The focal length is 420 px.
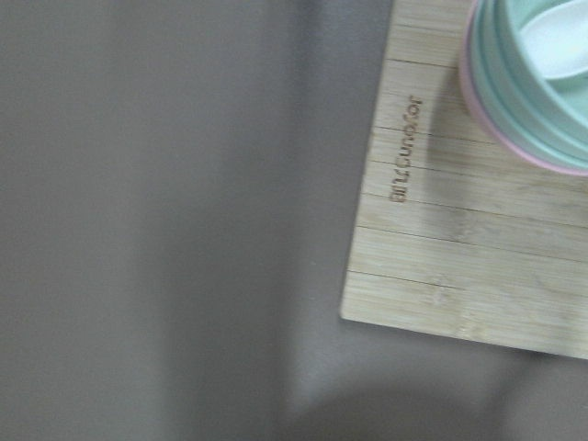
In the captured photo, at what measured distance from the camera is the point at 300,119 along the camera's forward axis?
0.294 metres

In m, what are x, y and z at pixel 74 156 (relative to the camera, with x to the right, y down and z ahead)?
(-0.160, -0.046, 0.309)

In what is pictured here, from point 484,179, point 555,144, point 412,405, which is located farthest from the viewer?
point 412,405

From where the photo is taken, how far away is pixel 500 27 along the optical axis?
0.181m

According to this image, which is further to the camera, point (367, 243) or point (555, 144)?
point (367, 243)

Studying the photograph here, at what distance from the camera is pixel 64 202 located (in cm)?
31.1

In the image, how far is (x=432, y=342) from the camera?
294 mm

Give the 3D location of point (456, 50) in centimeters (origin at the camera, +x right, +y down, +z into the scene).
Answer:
(10.3, -10.8, 27.3)

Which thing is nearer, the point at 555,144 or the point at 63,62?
the point at 555,144

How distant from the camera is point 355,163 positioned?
292mm

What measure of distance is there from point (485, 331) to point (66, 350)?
299 mm

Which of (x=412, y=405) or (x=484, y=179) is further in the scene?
(x=412, y=405)

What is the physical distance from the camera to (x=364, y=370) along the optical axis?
298mm

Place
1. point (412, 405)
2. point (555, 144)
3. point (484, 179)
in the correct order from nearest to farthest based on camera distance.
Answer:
point (555, 144), point (484, 179), point (412, 405)

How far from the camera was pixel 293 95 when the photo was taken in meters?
0.294

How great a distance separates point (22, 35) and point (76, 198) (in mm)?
126

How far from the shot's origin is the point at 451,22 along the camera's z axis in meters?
0.272

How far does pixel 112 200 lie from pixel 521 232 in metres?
0.283

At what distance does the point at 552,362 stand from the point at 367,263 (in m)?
0.145

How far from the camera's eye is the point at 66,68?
307 millimetres

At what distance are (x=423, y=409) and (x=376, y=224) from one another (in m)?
0.135

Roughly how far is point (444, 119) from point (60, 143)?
27.1cm

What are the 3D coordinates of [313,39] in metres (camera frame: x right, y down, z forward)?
(0.013, -0.123, 0.292)
